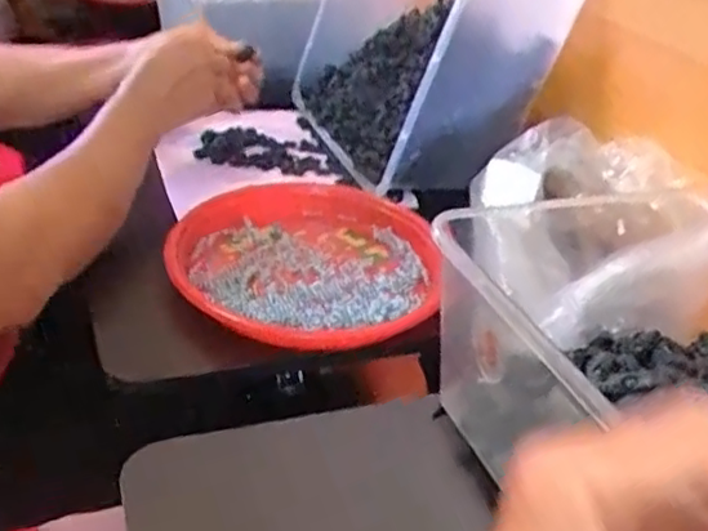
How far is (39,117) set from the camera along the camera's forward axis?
105.2 centimetres

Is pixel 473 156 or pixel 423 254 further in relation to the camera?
pixel 473 156

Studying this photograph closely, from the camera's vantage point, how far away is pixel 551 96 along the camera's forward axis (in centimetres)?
81.6

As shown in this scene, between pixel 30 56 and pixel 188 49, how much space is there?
305 mm

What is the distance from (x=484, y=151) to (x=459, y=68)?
112mm

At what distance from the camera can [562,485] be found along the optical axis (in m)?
0.220

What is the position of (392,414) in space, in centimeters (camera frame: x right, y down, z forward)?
(2.7, 10.6, 55.0)

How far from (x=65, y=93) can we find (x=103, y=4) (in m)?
0.707

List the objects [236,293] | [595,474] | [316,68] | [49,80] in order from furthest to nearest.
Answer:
1. [316,68]
2. [49,80]
3. [236,293]
4. [595,474]

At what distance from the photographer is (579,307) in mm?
587

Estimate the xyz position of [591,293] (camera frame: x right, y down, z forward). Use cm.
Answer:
(17.4, 2.0, 57.9)

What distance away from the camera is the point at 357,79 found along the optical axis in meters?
0.970

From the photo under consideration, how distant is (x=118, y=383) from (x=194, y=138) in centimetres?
45.3

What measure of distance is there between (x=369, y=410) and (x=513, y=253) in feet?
0.608

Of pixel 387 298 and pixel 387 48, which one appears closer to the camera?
pixel 387 298

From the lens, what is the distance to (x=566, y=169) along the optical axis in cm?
76.6

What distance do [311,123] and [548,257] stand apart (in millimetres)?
422

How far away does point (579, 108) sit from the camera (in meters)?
0.807

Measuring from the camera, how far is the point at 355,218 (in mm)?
773

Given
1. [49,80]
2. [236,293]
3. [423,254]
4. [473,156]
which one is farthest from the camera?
[49,80]

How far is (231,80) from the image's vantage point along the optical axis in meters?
0.879

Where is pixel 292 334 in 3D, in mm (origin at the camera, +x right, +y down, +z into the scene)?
(-48, 53, 590)

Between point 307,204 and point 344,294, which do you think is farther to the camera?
point 307,204
